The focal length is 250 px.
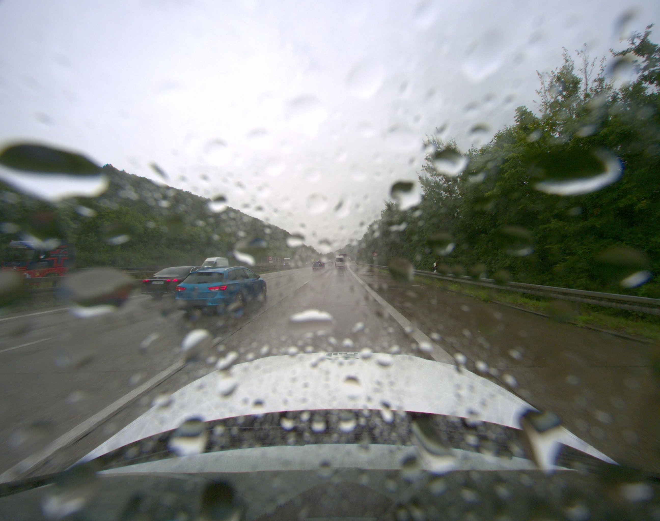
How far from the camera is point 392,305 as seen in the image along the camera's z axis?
8.21m

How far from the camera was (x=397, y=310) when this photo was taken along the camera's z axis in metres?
7.31

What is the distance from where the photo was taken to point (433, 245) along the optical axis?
24.8 m

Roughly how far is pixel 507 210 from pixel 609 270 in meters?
6.80

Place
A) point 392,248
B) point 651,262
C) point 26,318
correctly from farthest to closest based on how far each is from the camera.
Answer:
1. point 392,248
2. point 651,262
3. point 26,318

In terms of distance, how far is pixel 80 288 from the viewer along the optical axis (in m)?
10.8

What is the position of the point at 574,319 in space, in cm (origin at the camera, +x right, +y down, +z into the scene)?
(549, 137, 565)

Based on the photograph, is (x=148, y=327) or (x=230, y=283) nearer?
(x=148, y=327)

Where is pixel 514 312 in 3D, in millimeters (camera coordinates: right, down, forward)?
(4850, 1429, 6670)

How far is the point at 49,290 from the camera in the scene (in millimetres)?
9614

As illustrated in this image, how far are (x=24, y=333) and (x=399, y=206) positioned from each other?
3934 centimetres

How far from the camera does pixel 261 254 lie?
44539mm

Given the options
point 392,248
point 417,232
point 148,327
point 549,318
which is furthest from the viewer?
point 392,248

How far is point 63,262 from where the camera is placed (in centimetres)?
2093

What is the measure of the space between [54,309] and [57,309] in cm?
9

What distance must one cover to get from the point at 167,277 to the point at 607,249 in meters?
13.8

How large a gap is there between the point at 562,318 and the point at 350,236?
3917 cm

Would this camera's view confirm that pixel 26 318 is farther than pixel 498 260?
No

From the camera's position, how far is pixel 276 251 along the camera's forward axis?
4516 centimetres

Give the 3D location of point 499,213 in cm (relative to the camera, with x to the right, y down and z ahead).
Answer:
(1116, -305, 1675)

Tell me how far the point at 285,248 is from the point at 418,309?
4002 cm

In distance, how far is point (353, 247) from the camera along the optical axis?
147 feet

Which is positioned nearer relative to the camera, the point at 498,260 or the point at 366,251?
the point at 498,260
